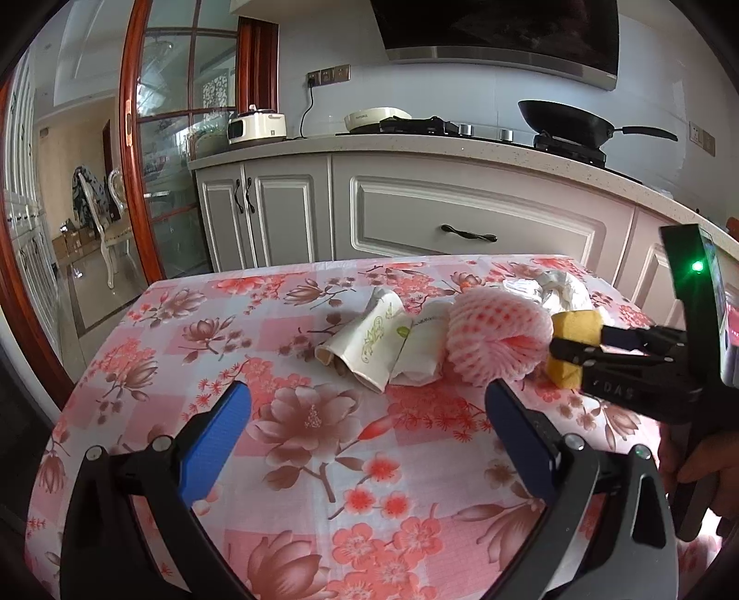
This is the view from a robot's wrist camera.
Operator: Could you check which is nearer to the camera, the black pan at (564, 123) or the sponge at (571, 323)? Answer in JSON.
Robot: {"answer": "sponge"}
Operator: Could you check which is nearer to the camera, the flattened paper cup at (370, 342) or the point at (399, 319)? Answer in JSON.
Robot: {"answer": "flattened paper cup at (370, 342)"}
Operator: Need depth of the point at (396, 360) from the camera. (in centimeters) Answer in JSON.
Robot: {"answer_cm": 23.1}
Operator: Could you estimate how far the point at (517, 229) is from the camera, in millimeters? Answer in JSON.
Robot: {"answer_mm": 538}
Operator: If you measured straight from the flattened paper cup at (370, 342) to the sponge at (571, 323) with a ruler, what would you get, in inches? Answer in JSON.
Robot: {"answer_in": 6.9}
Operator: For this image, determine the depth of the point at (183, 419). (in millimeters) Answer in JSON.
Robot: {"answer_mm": 182}
